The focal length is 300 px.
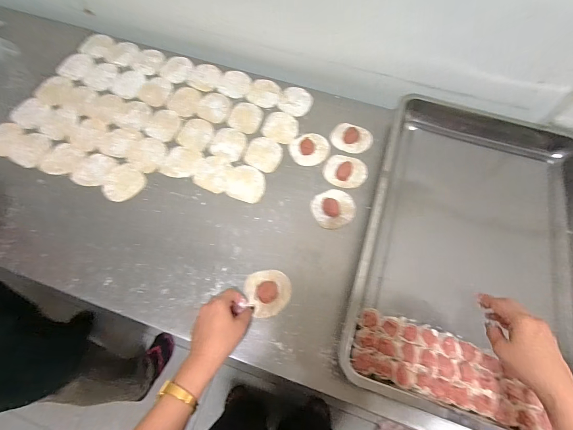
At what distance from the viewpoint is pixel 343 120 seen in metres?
0.686

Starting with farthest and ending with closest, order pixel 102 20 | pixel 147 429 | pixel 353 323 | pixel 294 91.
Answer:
pixel 102 20
pixel 294 91
pixel 353 323
pixel 147 429

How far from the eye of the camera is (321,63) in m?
0.717

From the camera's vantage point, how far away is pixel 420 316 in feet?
1.660

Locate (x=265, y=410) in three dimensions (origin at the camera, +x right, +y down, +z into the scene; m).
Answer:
(-0.072, 0.676, 1.040)

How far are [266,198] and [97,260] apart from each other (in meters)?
0.318

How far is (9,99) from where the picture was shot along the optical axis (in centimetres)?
68.7

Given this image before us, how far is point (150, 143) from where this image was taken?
633mm

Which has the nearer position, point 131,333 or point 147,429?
point 147,429

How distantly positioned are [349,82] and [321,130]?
0.150 meters

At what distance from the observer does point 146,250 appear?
54.1 cm

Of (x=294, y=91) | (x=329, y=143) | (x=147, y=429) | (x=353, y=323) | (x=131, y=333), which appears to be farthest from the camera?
(x=131, y=333)

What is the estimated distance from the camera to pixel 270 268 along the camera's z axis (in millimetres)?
531

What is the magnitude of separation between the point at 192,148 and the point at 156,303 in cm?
31.8

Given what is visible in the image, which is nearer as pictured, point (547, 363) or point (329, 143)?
point (547, 363)

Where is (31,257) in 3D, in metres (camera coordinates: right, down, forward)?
(-0.446, 0.075, 0.527)

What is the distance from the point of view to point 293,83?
2.375 feet

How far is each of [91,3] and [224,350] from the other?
36.36 inches

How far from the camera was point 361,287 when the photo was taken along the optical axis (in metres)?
0.479

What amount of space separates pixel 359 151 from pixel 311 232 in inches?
8.53

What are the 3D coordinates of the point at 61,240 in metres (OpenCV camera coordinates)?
(-0.405, 0.047, 0.542)

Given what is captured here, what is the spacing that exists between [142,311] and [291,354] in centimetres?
25.0

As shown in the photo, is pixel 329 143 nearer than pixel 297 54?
Yes
